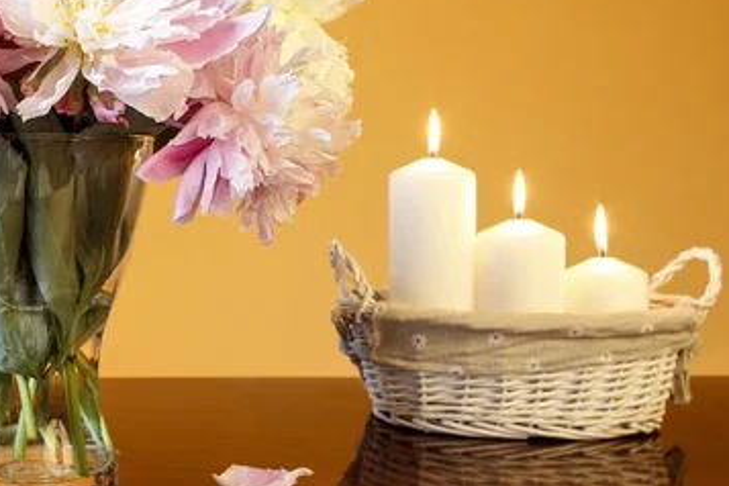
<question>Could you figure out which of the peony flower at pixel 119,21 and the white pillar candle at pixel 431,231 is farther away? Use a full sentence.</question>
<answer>Measured from the camera, the farther of the peony flower at pixel 119,21 and the white pillar candle at pixel 431,231 is the white pillar candle.</answer>
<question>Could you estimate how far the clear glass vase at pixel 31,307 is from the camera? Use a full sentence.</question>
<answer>In this image, the depth of the clear glass vase at pixel 31,307 is roughly 1.39 meters.</answer>
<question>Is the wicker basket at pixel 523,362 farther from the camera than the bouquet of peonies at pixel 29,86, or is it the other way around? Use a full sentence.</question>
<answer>Given the wicker basket at pixel 523,362 and the bouquet of peonies at pixel 29,86, the farther one from the lens is the wicker basket.</answer>
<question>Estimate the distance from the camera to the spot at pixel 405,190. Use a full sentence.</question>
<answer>The distance from the camera to the spot at pixel 405,190 is 1.86 meters.</answer>
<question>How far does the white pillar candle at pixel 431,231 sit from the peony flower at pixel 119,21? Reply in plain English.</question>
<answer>Straight-line distance, the peony flower at pixel 119,21 to the white pillar candle at pixel 431,231: 0.63 meters.</answer>
